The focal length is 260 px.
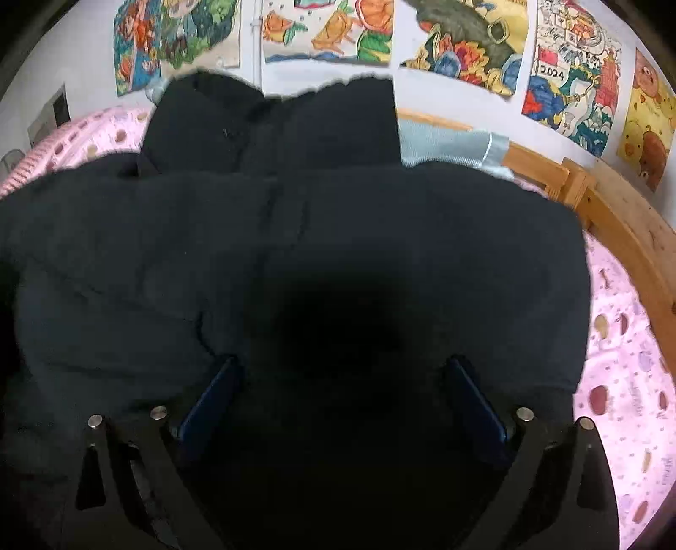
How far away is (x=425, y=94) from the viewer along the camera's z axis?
1.258ft

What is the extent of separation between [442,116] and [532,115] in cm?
20.1

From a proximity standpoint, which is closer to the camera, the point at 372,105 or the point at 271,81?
the point at 372,105

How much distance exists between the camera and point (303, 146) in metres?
0.170

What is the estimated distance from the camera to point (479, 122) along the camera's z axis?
0.392 meters

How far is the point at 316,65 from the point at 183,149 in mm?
390

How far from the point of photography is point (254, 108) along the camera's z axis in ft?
0.634

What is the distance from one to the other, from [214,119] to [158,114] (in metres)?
0.060

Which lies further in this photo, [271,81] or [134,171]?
[271,81]

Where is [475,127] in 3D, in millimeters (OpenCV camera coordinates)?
(270, -317, 402)

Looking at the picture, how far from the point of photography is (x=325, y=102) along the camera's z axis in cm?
17.0

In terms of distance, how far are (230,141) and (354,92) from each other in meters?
0.108

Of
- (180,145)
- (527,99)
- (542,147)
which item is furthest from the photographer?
(542,147)

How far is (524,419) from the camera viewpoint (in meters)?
0.061

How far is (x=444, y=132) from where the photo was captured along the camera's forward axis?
33.7 cm

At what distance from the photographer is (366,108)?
167 millimetres

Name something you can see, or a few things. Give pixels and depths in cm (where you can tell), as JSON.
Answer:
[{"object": "pink spotted bedsheet", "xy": [621, 372]}, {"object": "pale blue cloth", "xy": [448, 144], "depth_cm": 33.9}, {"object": "coat", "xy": [380, 237]}]

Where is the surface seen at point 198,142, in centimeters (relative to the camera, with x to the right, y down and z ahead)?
(-11.7, -11.9, 17.0)
